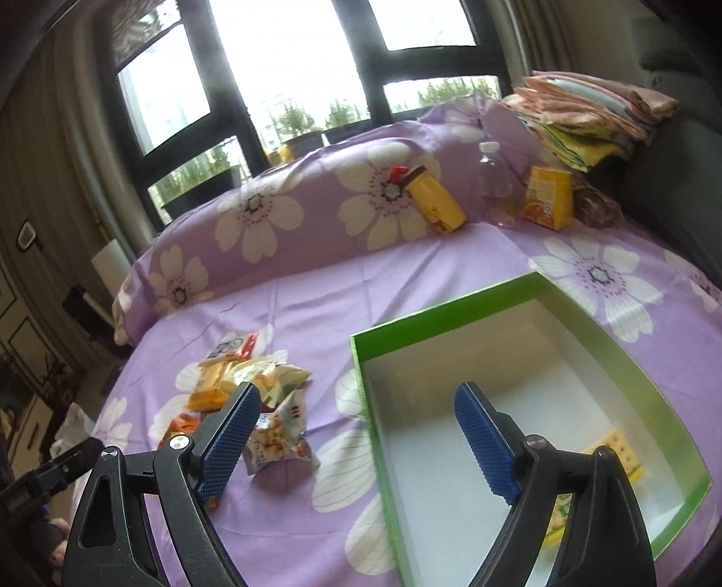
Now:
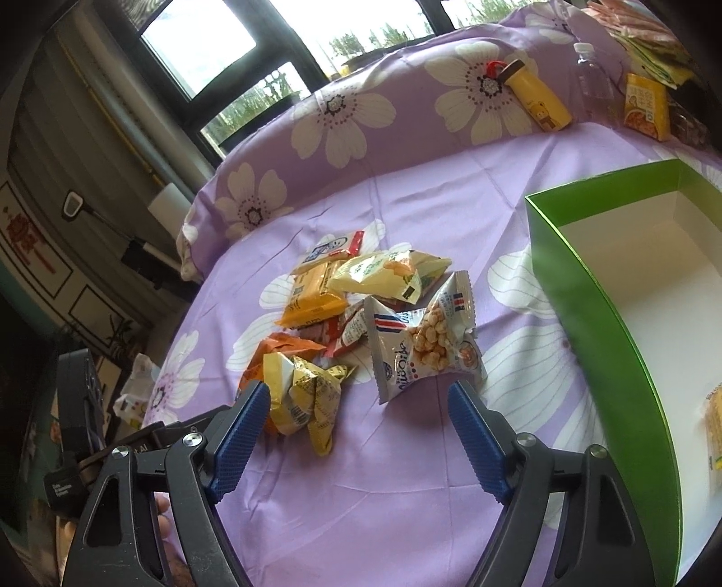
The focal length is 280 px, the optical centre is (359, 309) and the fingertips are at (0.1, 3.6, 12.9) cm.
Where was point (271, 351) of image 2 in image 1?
[178, 429]
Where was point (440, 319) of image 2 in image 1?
[278, 424]
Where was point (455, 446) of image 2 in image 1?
[295, 508]
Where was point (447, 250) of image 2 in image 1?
[312, 361]
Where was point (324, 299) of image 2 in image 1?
[216, 394]
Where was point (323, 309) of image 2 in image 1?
[216, 401]
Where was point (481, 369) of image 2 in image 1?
[312, 458]
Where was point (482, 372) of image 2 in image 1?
[313, 460]
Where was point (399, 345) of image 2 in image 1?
[255, 438]
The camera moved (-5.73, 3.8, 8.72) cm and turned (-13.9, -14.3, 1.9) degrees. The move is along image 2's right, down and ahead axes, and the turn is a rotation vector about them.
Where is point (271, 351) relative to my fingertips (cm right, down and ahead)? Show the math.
Match in image 1: (178, 429)
Lens distortion: too large to triangulate
Estimated depth ≈ 23.8 cm
Right of the camera ≈ -7.8 cm
Down from the camera ≈ 3.7 cm
Offset = (right, down, depth) − fingertips = (-7.8, 3.7, 23.8) − (0.1, 3.6, 12.9) = (-7.9, 0.1, 10.9) cm
If I closed now, would that point be between the fingertips? no
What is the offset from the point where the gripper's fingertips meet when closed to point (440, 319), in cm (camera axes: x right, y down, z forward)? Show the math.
Match in image 1: (278, 424)
Lens distortion: too large to triangulate
Estimated depth ≈ 16.2 cm
Right of the camera = (x − centre x) × depth / focal length = (440 − 359) × 16.2 / 280 = 4.7 cm
Down from the camera = (y − centre y) × depth / focal length = (319 − 309) × 16.2 / 280 = 0.6 cm
Offset = (right, down, depth) − fingertips = (4.7, 0.6, 16.2) − (0.1, 3.6, 12.9) = (4.6, -3.0, 3.3) cm
If I closed now, would that point be between the fingertips? no
